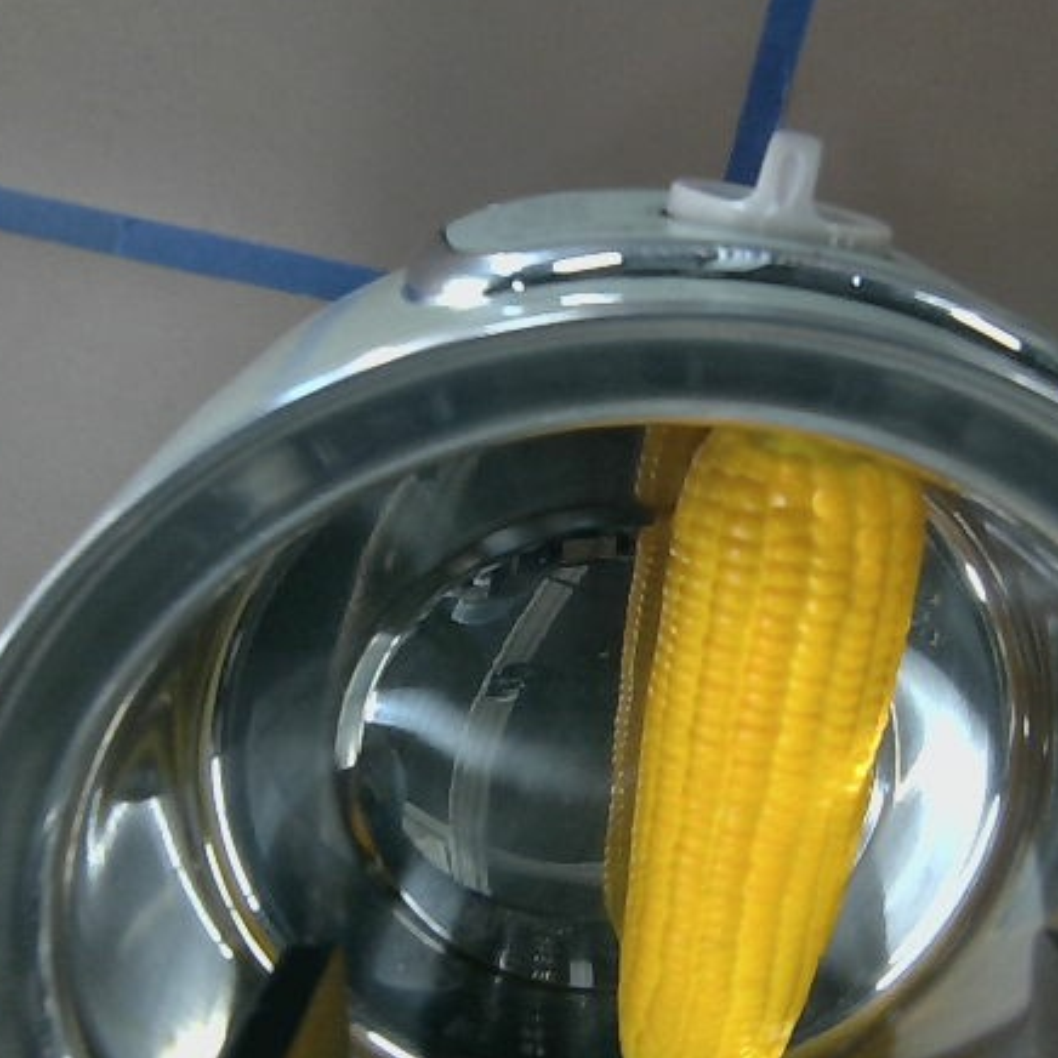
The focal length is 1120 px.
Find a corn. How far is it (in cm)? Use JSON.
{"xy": [797, 532], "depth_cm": 19.2}
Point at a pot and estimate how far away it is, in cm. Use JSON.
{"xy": [387, 605], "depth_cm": 24.6}
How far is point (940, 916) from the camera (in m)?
0.268
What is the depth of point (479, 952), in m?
0.278
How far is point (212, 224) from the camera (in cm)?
26.3
